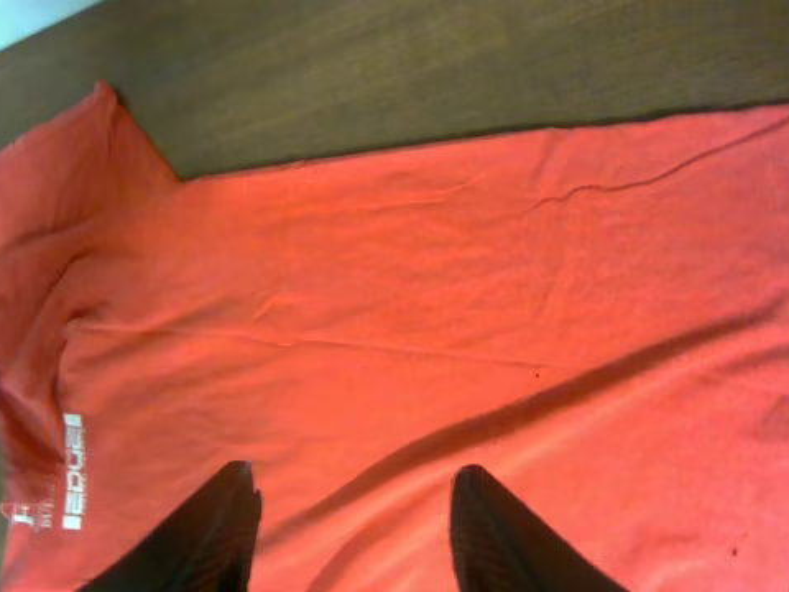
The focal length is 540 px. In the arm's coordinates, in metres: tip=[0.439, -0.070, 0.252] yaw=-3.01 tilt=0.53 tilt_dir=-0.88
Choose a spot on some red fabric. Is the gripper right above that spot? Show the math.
Red fabric: at (556, 305)
Going straight down, the gripper lands at: (475, 355)
Offset right in the picture ≈ 0.049 m
Offset up in the picture ≈ 0.033 m
Picture right, in the arm's axes = (cos(yaw), sin(yaw)) = (cos(-3.01), sin(-3.01)) = (-0.991, -0.131)
Picture up, in the arm's axes = (-sin(yaw), cos(yaw)) = (0.131, -0.991)
Move = offset right * picture right + offset up * picture up = 0.049 * (-0.991, -0.131) + 0.033 * (0.131, -0.991) = (-0.044, -0.039) m
New position = tip + move = (0.439, -0.070) + (-0.044, -0.039) = (0.395, -0.109) m
Distance to move = sqrt((-0.044)^2 + (-0.039)^2) = 0.059 m
Lined up (within 0.02 m)? 0.059 >= 0.02, so no
